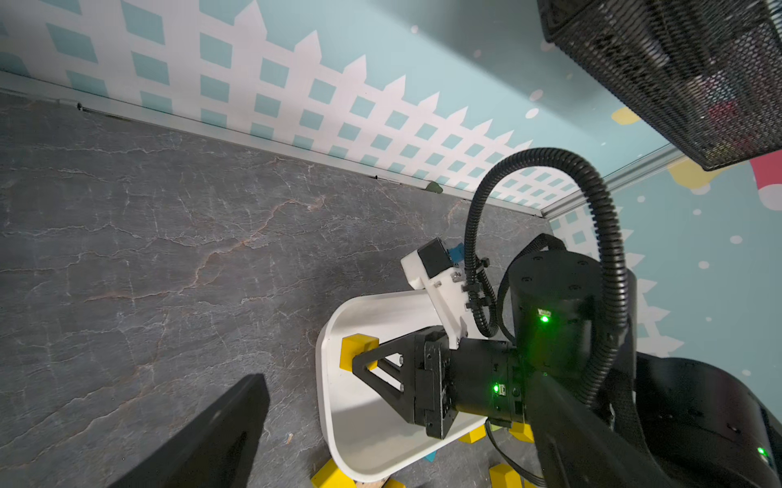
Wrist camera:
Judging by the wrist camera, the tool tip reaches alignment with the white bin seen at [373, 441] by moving down.
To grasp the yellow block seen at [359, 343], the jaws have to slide left.
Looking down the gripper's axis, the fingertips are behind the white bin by 4.8 in.
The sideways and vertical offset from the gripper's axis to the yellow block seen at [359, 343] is 1.4 in to the left and 5.4 in down.
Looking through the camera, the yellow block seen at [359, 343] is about 11.4 in away.
